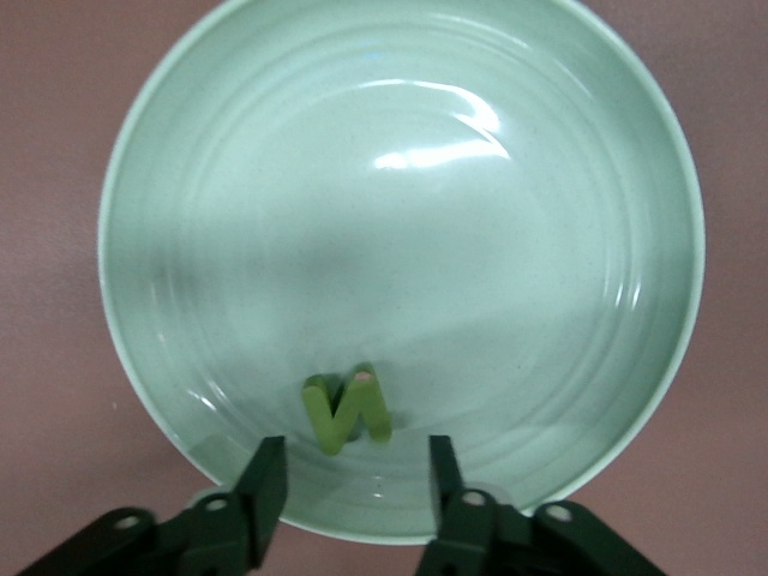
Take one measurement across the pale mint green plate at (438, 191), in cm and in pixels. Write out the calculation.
True span ≈ 19.6 cm
Edge pixels: (101, 271), (702, 271)
Span in pixels = 702 − 101 = 601 px
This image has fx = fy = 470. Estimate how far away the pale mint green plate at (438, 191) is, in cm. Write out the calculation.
Depth = focal length × true span ÷ span in pixels = 470 × 19.6 ÷ 601 = 15.3 cm
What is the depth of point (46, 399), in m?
0.196
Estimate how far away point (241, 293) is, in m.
0.179
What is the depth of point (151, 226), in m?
0.165
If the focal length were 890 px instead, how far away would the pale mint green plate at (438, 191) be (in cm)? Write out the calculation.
Depth = focal length × true span ÷ span in pixels = 890 × 19.6 ÷ 601 = 29.0 cm
